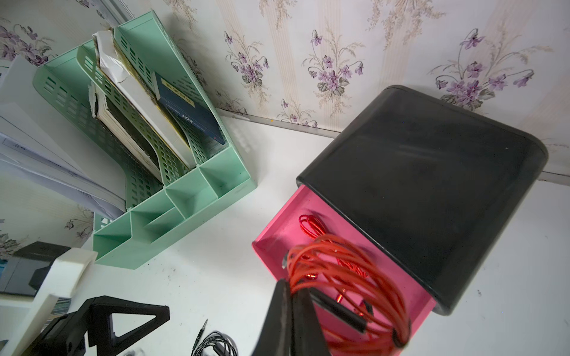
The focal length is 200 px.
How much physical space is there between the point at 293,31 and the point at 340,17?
0.09 metres

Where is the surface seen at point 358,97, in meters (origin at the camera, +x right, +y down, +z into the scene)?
(0.152, -0.156, 0.424)

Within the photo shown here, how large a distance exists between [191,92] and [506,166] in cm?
64.0

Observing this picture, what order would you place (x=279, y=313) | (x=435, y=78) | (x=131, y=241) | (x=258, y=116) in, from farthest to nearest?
(x=258, y=116) > (x=131, y=241) > (x=435, y=78) > (x=279, y=313)

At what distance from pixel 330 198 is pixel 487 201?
0.476ft

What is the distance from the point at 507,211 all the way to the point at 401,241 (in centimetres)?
11.3

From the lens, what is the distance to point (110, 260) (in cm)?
38.3

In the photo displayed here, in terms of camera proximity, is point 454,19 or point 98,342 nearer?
point 98,342

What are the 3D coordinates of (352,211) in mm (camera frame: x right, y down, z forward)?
(69, 34, 210)

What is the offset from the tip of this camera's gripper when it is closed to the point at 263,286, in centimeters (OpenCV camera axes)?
(-4.4, 13.7, 27.0)

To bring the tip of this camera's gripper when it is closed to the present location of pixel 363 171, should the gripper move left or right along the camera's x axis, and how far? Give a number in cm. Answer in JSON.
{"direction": "right", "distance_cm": 8.7}

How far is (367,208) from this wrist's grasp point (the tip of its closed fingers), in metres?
0.14

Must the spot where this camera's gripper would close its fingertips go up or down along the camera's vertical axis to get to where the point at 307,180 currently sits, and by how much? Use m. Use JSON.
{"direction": "up", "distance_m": 0.047}

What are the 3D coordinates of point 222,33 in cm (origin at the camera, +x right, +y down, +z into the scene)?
(-14.4, -29.7, 44.4)

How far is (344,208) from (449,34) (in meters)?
0.29

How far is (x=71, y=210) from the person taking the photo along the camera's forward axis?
52.0 cm

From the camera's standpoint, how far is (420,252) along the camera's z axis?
17.9cm

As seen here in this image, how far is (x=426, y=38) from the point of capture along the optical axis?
0.30 meters

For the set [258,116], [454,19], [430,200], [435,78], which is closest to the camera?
[430,200]

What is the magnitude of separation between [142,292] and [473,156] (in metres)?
0.58

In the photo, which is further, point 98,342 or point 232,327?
point 232,327

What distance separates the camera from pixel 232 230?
0.43m

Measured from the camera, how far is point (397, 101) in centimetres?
26.3

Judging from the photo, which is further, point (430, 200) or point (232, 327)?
point (232, 327)

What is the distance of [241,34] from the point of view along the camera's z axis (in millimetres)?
428

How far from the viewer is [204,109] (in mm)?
581

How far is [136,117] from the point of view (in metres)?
0.46
